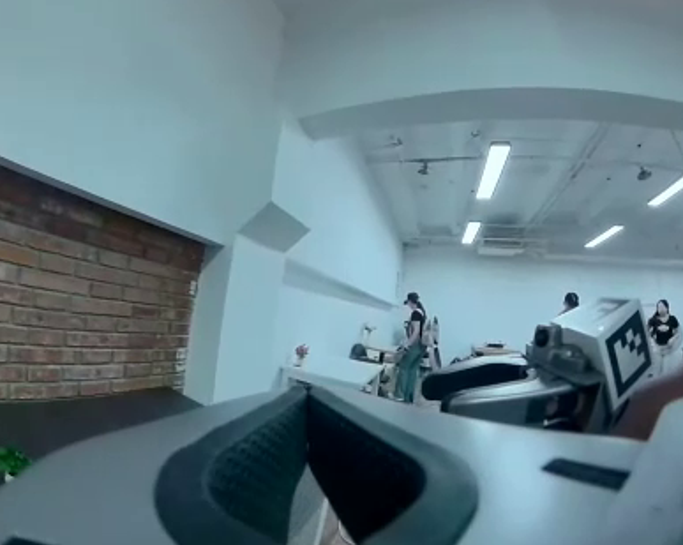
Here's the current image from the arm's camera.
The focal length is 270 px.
Measured from the camera, the surface at (175, 101) is 77 cm away.
Measured in 3D, the distance from the surface at (382, 418) to the surface at (431, 304) is 608 cm.
The surface at (364, 37) appears at a camera distance of 118 cm.
The camera is separated from the surface at (431, 304) by 580 cm.
The camera is separated from the surface at (382, 300) by 429 cm.
